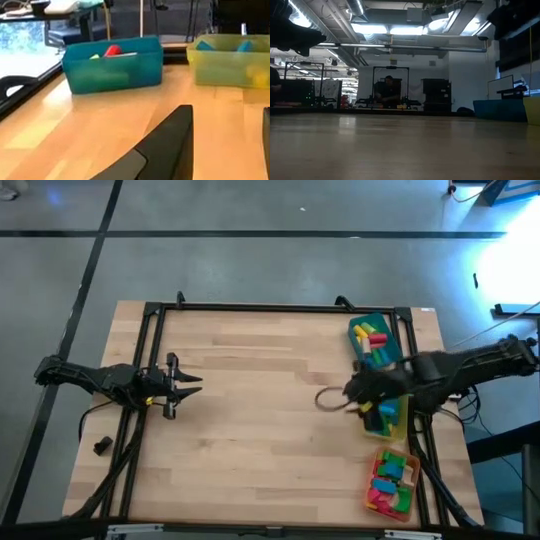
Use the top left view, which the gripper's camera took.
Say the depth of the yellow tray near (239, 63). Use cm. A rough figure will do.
About 62 cm
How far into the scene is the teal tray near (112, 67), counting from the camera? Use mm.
About 638 mm
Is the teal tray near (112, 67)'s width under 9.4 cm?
No
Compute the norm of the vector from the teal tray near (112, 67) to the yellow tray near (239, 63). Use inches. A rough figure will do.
About 9 in
